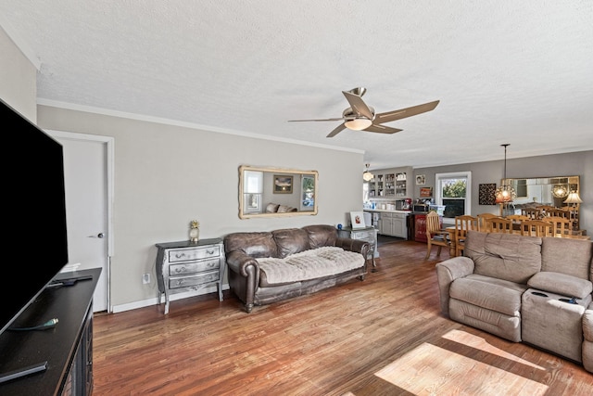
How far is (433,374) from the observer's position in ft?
6.82

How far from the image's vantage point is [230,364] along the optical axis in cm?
220

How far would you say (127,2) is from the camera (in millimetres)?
1369

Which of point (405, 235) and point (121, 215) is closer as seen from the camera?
point (121, 215)

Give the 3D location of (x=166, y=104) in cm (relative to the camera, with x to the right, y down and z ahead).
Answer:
(-146, -105, 288)

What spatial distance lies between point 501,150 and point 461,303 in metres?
4.58

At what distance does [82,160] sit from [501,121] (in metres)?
5.32

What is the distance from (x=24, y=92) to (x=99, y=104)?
3.67 feet

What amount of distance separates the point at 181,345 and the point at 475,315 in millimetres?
3048

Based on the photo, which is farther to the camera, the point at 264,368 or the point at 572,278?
the point at 572,278

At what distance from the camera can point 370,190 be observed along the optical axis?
1009 centimetres

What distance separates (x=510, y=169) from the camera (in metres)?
6.45

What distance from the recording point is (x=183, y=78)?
2.25 metres

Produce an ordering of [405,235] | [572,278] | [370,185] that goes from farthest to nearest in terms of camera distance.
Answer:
[370,185] → [405,235] → [572,278]

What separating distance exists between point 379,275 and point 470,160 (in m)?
4.77

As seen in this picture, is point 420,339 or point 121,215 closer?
point 420,339

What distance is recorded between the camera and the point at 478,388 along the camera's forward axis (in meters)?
1.93

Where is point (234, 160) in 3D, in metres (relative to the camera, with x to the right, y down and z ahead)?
(-0.96, -0.58, 4.01)

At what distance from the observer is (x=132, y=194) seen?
3.21m

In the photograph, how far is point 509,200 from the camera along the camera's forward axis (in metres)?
5.56

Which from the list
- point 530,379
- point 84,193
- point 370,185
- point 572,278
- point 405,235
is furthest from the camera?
point 370,185

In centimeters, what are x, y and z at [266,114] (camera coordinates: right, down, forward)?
(-38, -104, 320)

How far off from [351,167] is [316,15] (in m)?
4.33
